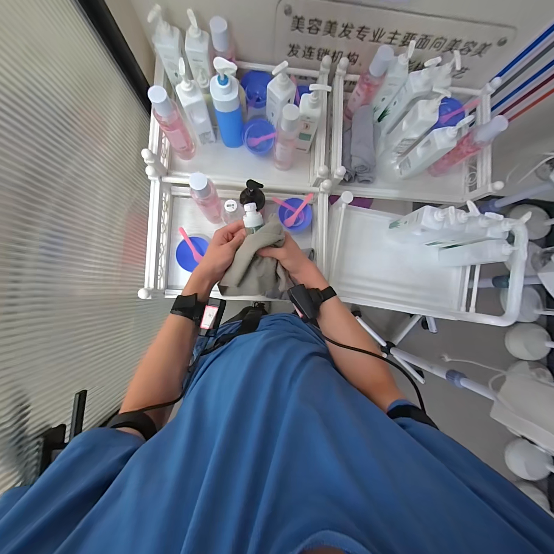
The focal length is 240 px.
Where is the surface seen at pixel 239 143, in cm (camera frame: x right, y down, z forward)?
(-11.4, -40.6, 72.3)

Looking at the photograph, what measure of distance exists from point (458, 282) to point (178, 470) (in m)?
0.88

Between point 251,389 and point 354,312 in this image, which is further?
point 354,312

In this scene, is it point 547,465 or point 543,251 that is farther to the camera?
point 547,465

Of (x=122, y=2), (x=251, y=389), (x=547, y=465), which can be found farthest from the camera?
(x=547, y=465)

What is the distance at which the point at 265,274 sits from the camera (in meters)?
0.47

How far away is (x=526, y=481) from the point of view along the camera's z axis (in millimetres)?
1324

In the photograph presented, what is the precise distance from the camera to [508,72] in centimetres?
66.0

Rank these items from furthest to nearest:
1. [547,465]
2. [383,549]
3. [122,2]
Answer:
[547,465] → [122,2] → [383,549]

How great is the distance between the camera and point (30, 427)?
16.74 inches

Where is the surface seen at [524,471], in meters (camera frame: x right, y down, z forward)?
(1.366, 1.073, 1.314)

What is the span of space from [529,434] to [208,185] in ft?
3.21

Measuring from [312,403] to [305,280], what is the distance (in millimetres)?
232

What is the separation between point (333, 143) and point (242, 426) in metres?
0.73

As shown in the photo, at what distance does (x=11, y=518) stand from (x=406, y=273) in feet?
2.91

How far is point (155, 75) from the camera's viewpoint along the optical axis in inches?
25.11

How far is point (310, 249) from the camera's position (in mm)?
716

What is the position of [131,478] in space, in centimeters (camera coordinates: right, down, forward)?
(-12.6, 17.4, 20.6)

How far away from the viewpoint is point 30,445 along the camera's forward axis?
405 millimetres

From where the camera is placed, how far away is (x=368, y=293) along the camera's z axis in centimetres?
75.4

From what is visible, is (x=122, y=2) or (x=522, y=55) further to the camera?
(x=522, y=55)

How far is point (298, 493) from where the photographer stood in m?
0.18

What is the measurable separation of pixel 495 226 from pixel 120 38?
0.98 metres
